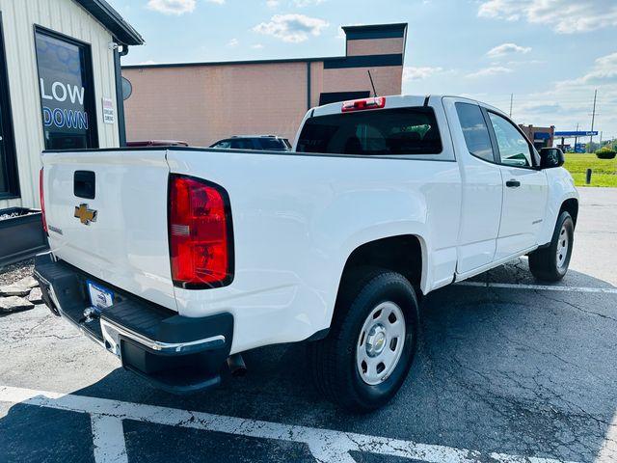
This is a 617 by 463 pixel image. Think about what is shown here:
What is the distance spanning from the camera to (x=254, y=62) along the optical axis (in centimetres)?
2294

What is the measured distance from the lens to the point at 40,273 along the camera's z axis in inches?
113

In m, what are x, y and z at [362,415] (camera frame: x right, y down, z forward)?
(0.32, 1.10, 2.72)

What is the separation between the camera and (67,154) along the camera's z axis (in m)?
2.64

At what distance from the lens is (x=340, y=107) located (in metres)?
4.05

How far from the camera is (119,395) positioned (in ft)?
9.72

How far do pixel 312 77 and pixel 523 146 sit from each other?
19995mm

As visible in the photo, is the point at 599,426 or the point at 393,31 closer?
the point at 599,426

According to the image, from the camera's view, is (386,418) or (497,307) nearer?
(386,418)

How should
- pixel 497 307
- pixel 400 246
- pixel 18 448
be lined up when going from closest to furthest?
1. pixel 18 448
2. pixel 400 246
3. pixel 497 307

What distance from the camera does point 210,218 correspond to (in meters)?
1.90

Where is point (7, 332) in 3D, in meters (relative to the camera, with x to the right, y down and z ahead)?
(-2.61, 0.87, 3.95)

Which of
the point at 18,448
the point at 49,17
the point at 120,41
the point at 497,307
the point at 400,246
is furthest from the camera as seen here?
the point at 120,41

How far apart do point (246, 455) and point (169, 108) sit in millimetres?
24266

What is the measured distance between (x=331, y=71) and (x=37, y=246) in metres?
20.1

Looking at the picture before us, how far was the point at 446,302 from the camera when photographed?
4.74m

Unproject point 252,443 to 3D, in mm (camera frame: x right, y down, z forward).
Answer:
(-307, 1150, 2479)

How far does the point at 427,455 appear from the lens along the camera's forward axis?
7.80ft

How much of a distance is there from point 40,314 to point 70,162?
96.1 inches

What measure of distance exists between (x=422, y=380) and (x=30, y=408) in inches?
99.5

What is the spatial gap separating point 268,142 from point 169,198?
13908 millimetres

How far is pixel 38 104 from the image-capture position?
676 cm

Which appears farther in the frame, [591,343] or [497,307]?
[497,307]
